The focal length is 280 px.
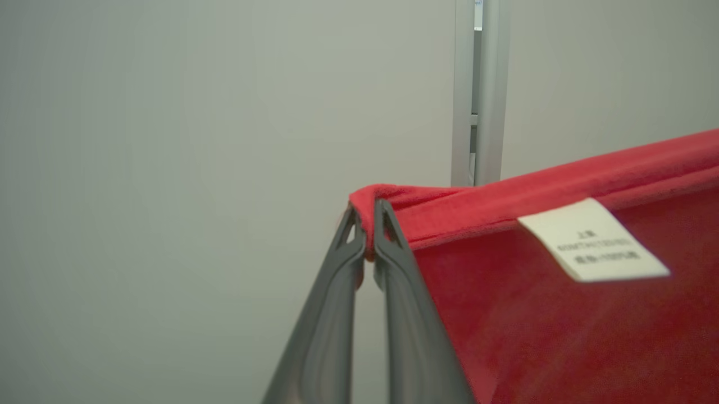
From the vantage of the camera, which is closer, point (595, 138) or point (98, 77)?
point (98, 77)

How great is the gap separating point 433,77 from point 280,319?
423mm

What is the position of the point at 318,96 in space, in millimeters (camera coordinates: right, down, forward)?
(-57, -126, 363)

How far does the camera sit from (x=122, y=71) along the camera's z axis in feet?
1.120

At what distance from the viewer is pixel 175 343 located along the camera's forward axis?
0.418m

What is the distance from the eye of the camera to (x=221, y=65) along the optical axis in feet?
1.148

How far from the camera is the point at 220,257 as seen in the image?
1.296 ft

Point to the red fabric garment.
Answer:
(561, 337)

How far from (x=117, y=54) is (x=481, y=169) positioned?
51.5 cm

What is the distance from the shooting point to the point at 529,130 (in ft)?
1.287

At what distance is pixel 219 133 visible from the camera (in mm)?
367

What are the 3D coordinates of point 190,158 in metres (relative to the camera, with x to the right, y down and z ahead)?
(-0.235, -0.046, 0.370)

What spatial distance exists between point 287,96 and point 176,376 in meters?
0.483

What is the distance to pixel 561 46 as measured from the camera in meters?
0.369

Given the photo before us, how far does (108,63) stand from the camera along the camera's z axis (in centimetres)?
33.8

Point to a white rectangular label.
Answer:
(593,240)

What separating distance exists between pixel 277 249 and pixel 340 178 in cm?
14.0

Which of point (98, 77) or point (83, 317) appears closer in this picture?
point (98, 77)
